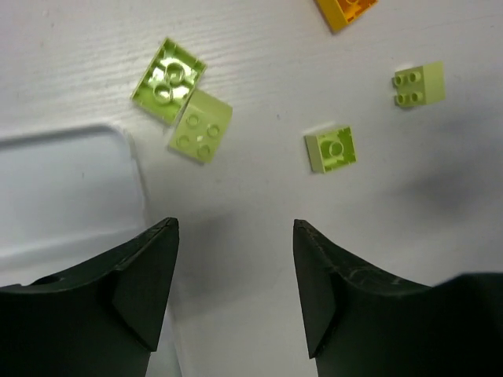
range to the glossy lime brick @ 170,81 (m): 0.20
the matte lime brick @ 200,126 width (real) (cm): 3
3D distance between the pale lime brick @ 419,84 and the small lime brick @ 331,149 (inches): 4
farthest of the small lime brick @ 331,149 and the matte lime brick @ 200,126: small lime brick
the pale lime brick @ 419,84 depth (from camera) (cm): 25
